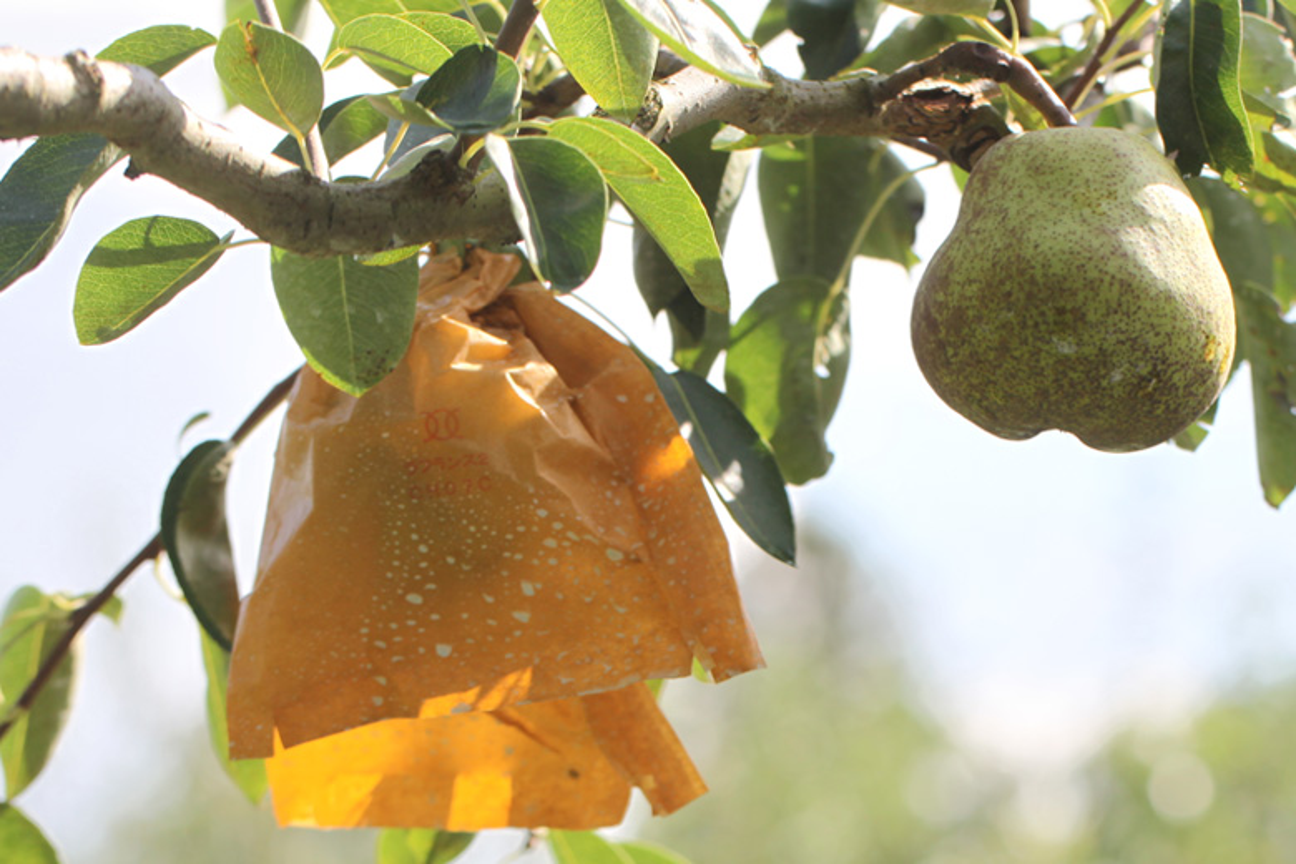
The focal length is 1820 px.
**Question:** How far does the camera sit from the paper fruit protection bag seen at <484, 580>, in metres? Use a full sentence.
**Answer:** The camera depth at the paper fruit protection bag seen at <484, 580> is 0.488 m.

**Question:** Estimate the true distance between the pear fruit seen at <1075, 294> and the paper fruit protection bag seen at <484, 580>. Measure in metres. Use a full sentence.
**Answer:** The direct distance between the pear fruit seen at <1075, 294> and the paper fruit protection bag seen at <484, 580> works out to 0.171 m.

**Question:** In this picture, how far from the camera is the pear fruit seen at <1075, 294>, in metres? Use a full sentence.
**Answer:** The estimated depth of the pear fruit seen at <1075, 294> from the camera is 0.457 m.

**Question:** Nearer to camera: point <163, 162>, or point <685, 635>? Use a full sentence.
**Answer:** Between point <163, 162> and point <685, 635>, the lens is nearest to point <163, 162>.

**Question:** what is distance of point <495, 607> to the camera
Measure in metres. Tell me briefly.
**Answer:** The camera depth at point <495, 607> is 0.486 m.

